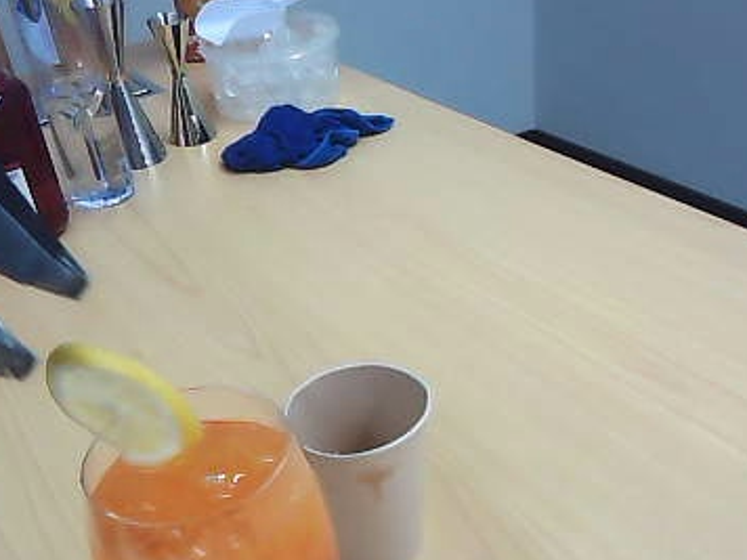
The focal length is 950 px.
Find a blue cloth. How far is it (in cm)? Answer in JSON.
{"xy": [290, 137], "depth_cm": 96.2}
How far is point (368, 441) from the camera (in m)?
0.522
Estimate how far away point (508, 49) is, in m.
2.435
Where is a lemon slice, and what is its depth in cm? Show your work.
Location: (103, 389)
Edge pixels: (55, 351), (183, 449)
Apparent span = √((183 - 55)² + (449 - 351)²) = 161 px
Actual span ≈ 4.9 cm
Distance from the camera = focal length · actual span / apparent span = 950 · 4.9 / 161 = 28.9 cm
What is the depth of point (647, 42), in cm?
212.3
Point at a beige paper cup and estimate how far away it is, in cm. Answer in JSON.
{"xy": [355, 416], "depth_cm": 51.4}
